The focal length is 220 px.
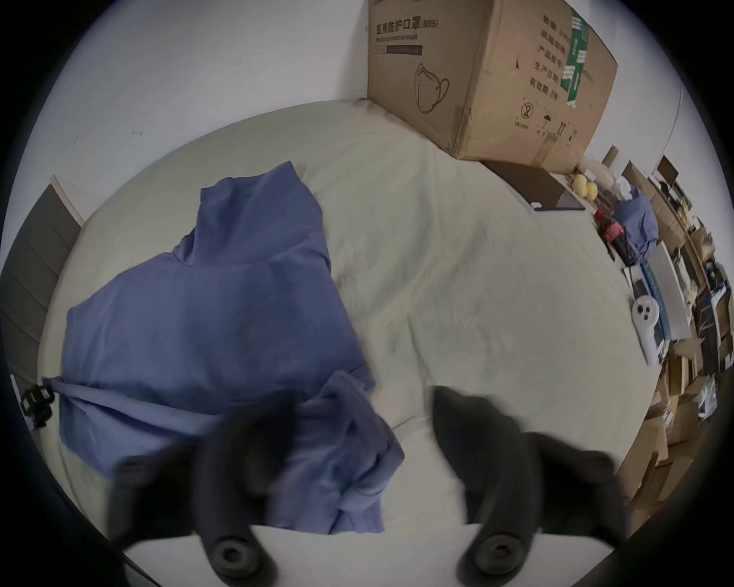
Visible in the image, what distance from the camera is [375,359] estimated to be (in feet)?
0.56

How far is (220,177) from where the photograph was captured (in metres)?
0.30

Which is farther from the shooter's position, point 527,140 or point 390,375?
point 527,140

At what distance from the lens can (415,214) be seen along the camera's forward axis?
0.25 meters

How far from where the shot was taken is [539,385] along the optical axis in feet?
0.52

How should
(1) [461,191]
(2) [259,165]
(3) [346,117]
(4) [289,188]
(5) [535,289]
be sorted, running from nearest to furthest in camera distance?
(5) [535,289], (4) [289,188], (1) [461,191], (2) [259,165], (3) [346,117]

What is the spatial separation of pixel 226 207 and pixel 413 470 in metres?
0.34

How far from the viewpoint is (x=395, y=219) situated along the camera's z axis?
0.25 m

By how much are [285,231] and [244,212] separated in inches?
2.92

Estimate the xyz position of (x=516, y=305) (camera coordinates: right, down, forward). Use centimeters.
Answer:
(16.0, 1.2, 19.8)

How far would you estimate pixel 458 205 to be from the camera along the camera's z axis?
26.8 centimetres

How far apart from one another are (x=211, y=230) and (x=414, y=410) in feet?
0.94

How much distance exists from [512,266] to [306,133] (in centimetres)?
47.9

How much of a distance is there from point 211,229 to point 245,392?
0.19 m

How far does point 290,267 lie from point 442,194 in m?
0.23

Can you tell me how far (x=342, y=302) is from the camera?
0.19 m

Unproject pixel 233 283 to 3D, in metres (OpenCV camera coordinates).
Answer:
(-0.131, -0.010, 0.188)

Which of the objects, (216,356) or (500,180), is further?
(500,180)

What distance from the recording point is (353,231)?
0.766ft

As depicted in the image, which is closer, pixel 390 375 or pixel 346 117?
pixel 390 375

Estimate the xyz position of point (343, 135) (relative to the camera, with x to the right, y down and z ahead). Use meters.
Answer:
(-0.050, -0.332, 0.377)

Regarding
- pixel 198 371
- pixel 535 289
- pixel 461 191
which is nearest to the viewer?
pixel 198 371

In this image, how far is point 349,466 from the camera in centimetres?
11.8
